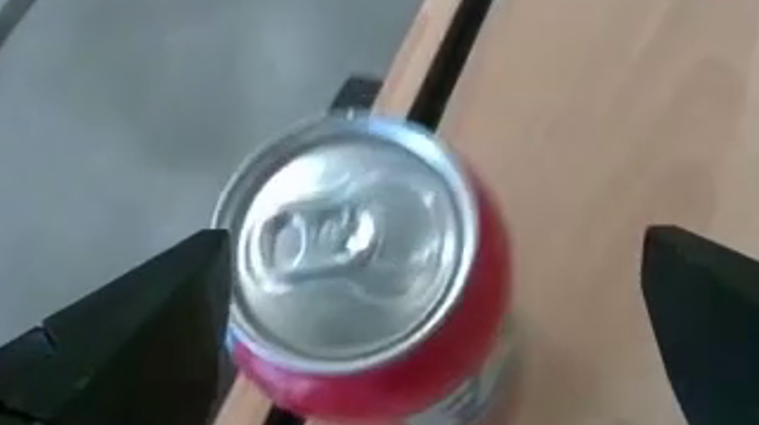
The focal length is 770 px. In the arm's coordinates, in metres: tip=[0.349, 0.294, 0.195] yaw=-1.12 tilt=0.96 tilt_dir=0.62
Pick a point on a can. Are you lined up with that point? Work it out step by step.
Can: pixel (370, 289)
Going straight down, the gripper lands at: (475, 339)
Gap right in the picture ≈ -0.017 m
Gap up in the picture ≈ 0.008 m
Picture right, in the arm's axes = (cos(yaw), sin(yaw)) = (cos(-1.12), sin(-1.12)) = (0.436, -0.900)
Picture up, in the arm's axes = (-sin(yaw), cos(yaw)) = (0.900, 0.436)
Move = gap right · picture right + gap up · picture up = -0.017 · (0.436, -0.900) + 0.008 · (0.900, 0.436) = (0.000, 0.019) m
Goal = tip + move = (0.349, 0.294) + (0.000, 0.019) = (0.349, 0.313) m
Length of the move = √(0.000² + 0.019²) = 0.019 m
Lined up (within 0.02 m)? 0.019 < 0.02, so yes
